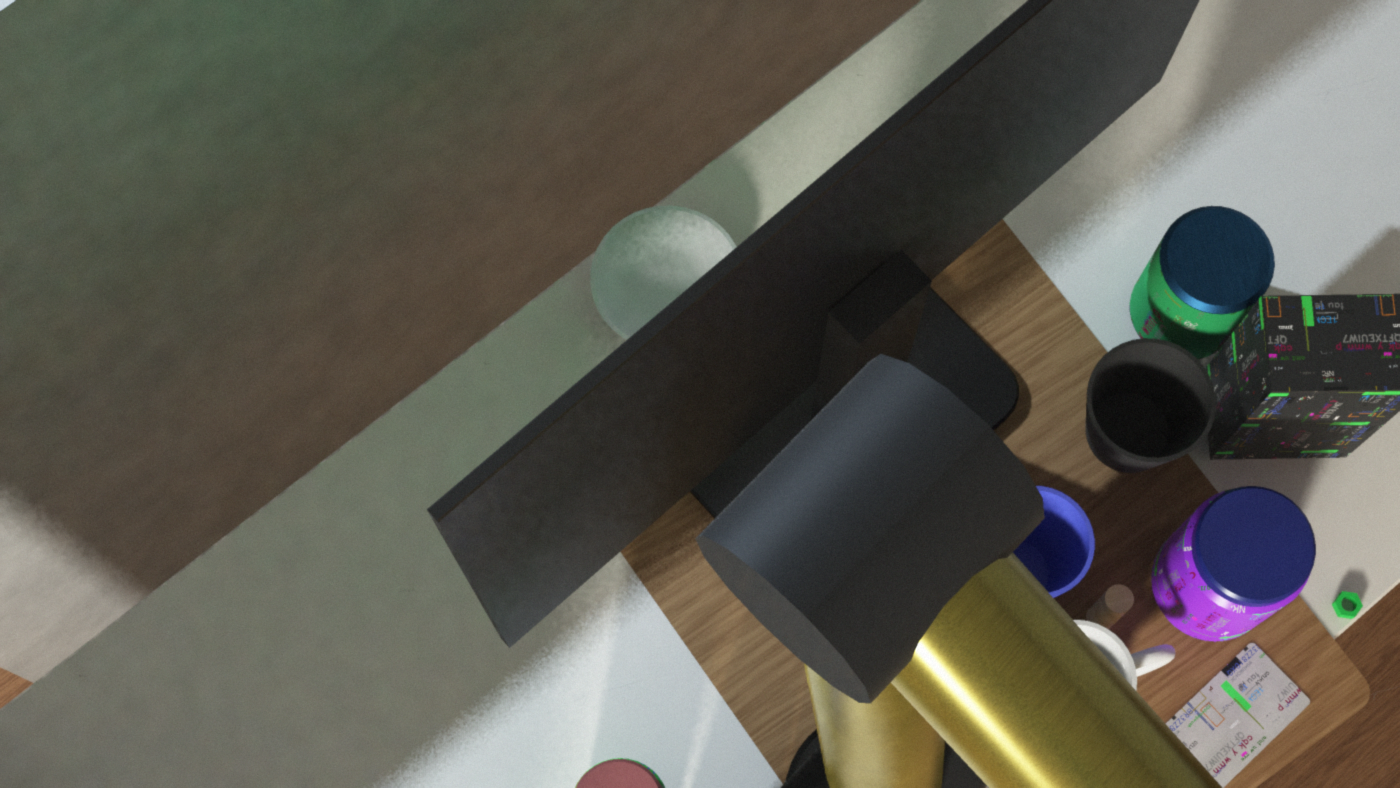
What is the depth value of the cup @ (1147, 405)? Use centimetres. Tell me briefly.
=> The range from the camera to the cup @ (1147, 405) is 143 cm.
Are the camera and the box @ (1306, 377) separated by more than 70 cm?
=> yes
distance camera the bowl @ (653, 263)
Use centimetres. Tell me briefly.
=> From the viewpoint of this photo, the bowl @ (653, 263) is 146 cm away.
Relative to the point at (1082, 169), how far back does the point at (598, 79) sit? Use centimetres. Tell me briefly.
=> The extra depth of the point at (598, 79) over the point at (1082, 169) is 25 cm.
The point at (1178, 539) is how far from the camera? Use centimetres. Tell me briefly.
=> The point at (1178, 539) appears at a camera distance of 132 cm.
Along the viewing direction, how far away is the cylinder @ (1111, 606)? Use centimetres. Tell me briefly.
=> The estimated depth of the cylinder @ (1111, 606) from the camera is 132 cm.
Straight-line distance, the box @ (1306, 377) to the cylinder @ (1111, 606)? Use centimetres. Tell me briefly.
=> Straight-line distance, the box @ (1306, 377) to the cylinder @ (1111, 606): 19 cm.
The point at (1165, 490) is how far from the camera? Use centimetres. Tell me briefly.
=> The camera sees the point at (1165, 490) at a depth of 142 cm.
